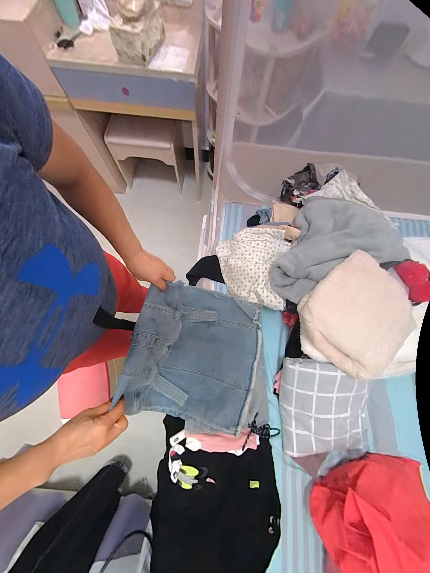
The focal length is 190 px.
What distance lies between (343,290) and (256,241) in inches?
12.65

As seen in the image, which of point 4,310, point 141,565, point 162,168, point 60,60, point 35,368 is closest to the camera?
point 4,310

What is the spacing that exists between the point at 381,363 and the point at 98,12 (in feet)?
5.674

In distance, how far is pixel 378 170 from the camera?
2.315ft

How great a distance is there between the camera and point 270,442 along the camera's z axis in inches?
24.31

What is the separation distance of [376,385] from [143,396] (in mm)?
820

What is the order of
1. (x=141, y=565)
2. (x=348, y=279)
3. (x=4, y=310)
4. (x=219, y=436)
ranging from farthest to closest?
1. (x=141, y=565)
2. (x=219, y=436)
3. (x=348, y=279)
4. (x=4, y=310)

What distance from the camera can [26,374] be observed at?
0.659ft

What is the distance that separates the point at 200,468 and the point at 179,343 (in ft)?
1.285

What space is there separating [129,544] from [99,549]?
0.098 metres

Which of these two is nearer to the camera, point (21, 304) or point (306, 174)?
point (21, 304)

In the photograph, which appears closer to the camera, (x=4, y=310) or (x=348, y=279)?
(x=4, y=310)

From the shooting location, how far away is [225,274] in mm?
745

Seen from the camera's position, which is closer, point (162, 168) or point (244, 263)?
point (244, 263)

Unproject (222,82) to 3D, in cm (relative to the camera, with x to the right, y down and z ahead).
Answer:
(1.9, -56.5, 51.3)

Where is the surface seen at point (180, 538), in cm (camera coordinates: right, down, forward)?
(-11.1, 82.6, 60.7)

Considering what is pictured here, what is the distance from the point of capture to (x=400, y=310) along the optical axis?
19.52 inches

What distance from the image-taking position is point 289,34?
32.73 inches

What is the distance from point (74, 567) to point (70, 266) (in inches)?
41.98

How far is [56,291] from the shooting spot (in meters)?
0.208

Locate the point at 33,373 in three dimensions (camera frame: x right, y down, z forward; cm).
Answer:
(-20.3, 9.7, 20.8)

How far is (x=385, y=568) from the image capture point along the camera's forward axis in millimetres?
403

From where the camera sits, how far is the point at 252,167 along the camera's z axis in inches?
29.90
